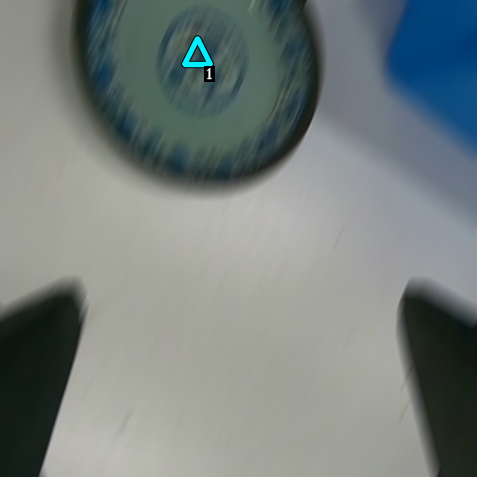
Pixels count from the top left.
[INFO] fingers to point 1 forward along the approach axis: 203 mm
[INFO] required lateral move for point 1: left
